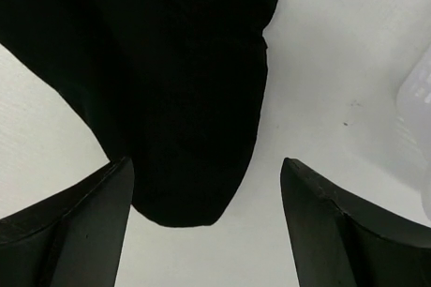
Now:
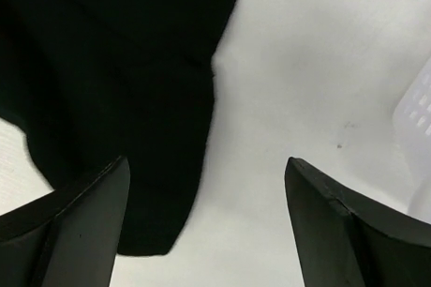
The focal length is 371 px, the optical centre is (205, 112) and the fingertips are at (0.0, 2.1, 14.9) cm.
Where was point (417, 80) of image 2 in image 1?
[422, 61]
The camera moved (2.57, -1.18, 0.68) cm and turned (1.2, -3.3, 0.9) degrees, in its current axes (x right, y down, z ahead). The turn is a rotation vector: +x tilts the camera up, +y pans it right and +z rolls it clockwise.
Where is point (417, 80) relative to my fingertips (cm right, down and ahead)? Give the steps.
Match in image 1: (422, 61)
Lens distortion: small
Without the rotation = (422, 61) rotated by (-1.2, 3.3, -0.9) degrees = (450, 64)
Disparity in x = 450 − 417 = 33 px
Pixels from centre = 450 − 205 = 245 px
Depth = (focal length × move right − pixels from centre × move ahead) / disparity = (371 × 2.57 − 245 × 0.68) / 33 = (953.47 − 166.6) / 33 = 786.87 / 33 = 23.8 cm
Right of the camera ≈ 13.8 cm
Down from the camera ≈ -2.1 cm
Offset = (right, down, depth) − fingertips = (13.8, -2.1, 23.8) − (0.0, 2.1, 14.9) = (13.8, -4.2, 8.9) cm
Is that point where the fingertips would close? no
